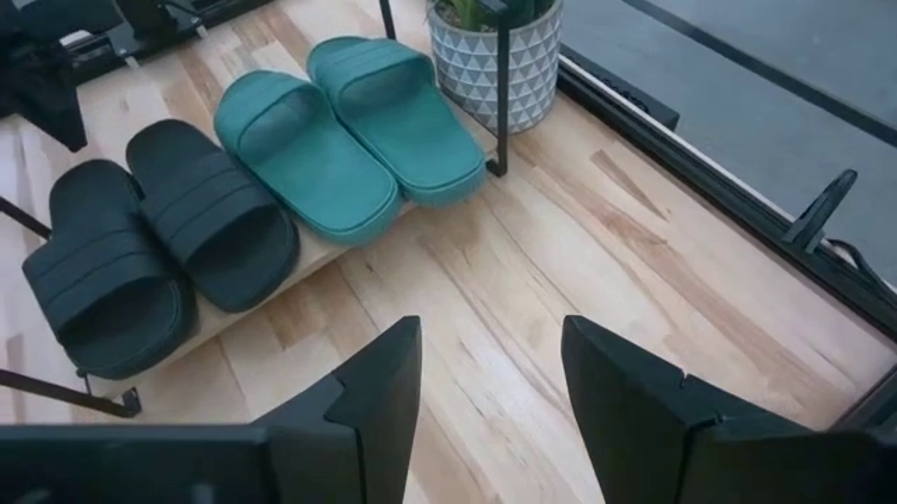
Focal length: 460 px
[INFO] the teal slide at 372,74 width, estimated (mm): 93
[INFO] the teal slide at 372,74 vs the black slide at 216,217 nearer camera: black slide
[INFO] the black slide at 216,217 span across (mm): 85
